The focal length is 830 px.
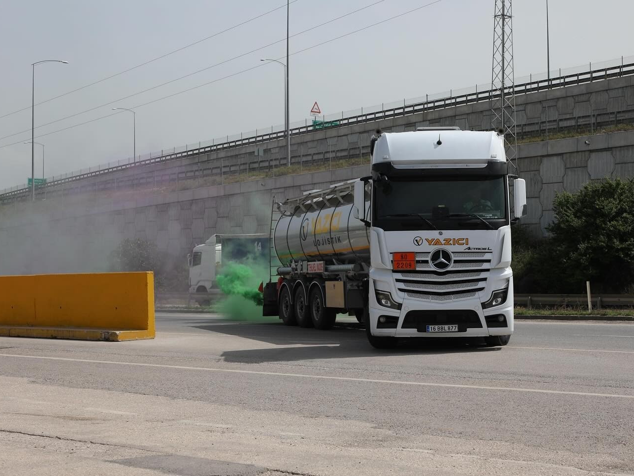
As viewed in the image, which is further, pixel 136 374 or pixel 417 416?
pixel 136 374

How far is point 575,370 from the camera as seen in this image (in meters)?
11.4

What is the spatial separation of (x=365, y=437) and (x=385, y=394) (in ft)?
8.31

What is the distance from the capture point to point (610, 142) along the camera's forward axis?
1327 inches

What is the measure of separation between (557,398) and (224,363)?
5.86m

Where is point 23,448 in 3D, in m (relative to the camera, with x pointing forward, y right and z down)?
(6.89, -2.43, 1.74)

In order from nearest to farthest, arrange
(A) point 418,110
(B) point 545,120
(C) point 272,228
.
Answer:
(C) point 272,228 < (B) point 545,120 < (A) point 418,110

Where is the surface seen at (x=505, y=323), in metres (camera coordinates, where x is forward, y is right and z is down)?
(14.19, 3.21, 1.45)

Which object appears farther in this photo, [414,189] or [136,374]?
[414,189]

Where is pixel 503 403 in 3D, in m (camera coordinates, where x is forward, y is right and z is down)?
(8.76, 1.96, 1.75)

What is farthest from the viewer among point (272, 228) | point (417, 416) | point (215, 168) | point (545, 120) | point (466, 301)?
point (215, 168)

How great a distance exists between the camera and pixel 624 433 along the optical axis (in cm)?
709

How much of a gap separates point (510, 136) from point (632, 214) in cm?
963

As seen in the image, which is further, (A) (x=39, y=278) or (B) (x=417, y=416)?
(A) (x=39, y=278)

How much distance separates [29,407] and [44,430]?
1596 mm

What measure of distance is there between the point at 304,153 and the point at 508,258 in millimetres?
44873

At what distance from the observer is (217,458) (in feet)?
21.0

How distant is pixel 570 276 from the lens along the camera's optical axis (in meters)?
31.7

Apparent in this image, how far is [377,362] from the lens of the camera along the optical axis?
12.9 meters

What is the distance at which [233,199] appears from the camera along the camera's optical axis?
5205 centimetres

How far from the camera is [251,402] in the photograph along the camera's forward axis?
9.28 meters

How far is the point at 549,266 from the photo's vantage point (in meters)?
32.5

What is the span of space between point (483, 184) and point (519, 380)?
485 centimetres
